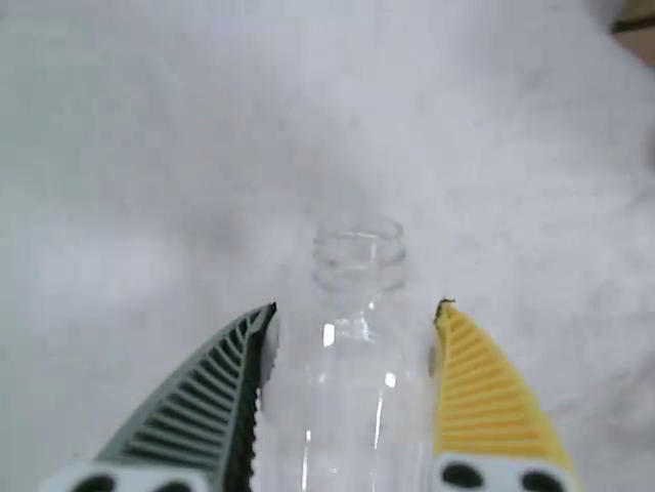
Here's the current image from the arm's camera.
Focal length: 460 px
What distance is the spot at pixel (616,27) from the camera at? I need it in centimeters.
The spot at pixel (616,27) sits about 13.8 centimeters away.

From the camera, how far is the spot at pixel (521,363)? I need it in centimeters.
The depth is 16.4 centimeters.

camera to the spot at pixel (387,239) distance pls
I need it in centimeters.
The camera is 15.1 centimeters from the spot at pixel (387,239).

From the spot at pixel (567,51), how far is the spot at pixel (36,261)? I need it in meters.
roughly 0.176 meters

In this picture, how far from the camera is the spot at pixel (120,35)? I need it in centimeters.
It's about 13.3 centimeters away.

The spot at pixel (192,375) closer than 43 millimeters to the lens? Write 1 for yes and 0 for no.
0

